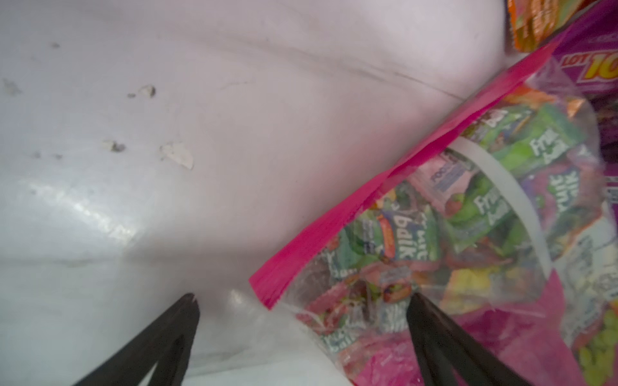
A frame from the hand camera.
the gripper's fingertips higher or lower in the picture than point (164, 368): higher
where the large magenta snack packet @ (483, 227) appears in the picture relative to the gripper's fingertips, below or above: above
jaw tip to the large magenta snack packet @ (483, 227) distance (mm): 92
